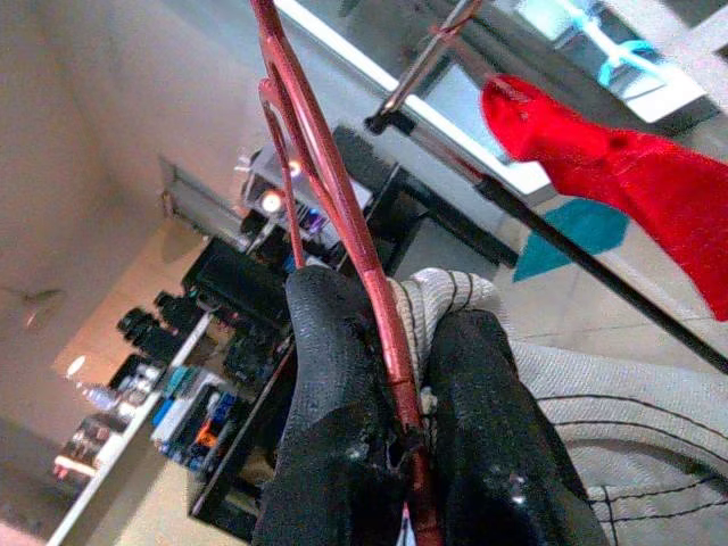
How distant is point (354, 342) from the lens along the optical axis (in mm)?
72

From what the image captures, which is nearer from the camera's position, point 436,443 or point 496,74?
point 436,443

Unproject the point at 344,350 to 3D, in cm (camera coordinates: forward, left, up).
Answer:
(7.1, 0.3, -1.3)

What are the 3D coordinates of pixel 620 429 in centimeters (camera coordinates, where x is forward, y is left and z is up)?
(11.0, -6.1, -3.9)

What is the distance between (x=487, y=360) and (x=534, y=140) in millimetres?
497

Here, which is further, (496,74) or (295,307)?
(496,74)

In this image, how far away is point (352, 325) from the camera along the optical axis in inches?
2.97

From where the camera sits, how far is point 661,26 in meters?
0.86

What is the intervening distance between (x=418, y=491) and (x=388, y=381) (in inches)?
0.63

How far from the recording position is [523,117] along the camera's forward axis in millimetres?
530

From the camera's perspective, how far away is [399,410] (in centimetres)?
6.7

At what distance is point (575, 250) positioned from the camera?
724 mm

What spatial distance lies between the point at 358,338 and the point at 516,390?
0.085 ft

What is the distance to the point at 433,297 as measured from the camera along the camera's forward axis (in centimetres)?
8.8

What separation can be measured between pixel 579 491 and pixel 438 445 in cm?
2.0

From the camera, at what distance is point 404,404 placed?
0.222ft

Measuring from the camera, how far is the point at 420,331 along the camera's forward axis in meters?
0.08

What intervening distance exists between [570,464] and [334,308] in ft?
0.14

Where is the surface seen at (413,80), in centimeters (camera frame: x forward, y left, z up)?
(54.9, -5.8, 22.6)

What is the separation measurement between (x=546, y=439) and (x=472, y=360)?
0.02 metres
